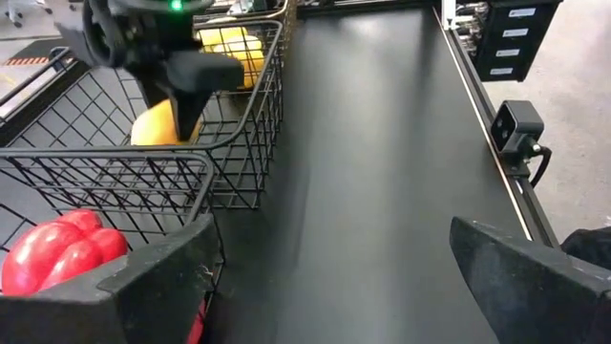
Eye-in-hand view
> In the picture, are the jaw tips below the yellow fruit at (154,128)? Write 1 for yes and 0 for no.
1.
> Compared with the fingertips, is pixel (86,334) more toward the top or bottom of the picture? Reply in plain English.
Pixel (86,334) is nearer the bottom of the picture than the fingertips.
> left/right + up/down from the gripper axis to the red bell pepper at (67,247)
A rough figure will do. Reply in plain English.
Aligning the claw with the red bell pepper at (67,247) in gripper coordinates takes 20 centimeters left and 8 centimeters down.
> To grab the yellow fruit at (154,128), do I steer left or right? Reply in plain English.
To center on the yellow fruit at (154,128), the arm must translate left.
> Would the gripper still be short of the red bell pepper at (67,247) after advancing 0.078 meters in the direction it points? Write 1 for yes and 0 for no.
1
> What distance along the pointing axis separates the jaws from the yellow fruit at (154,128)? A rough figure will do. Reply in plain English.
The axial distance from the jaws to the yellow fruit at (154,128) is 22 centimeters.
